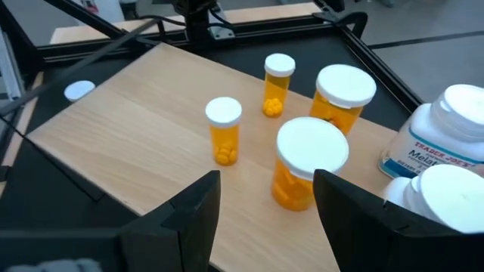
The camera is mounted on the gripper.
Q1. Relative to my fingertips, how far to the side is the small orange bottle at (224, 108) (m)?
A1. left: 0.024

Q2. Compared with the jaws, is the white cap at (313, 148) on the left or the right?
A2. right

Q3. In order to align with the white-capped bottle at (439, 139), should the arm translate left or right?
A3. right

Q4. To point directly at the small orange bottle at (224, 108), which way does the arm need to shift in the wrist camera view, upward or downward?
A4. up

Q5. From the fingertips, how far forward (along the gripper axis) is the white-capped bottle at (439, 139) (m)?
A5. 0.059

